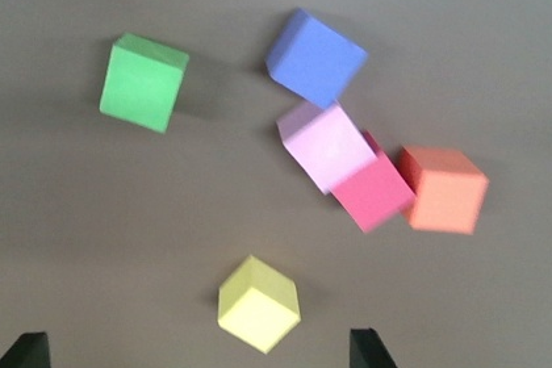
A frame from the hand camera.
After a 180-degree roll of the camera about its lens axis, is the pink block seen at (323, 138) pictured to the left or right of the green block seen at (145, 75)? left
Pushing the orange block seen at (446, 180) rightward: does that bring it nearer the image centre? no
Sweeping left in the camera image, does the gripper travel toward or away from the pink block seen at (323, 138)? away from
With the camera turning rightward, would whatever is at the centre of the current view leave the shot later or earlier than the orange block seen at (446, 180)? earlier
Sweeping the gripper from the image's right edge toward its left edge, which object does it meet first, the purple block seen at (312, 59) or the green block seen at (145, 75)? the purple block
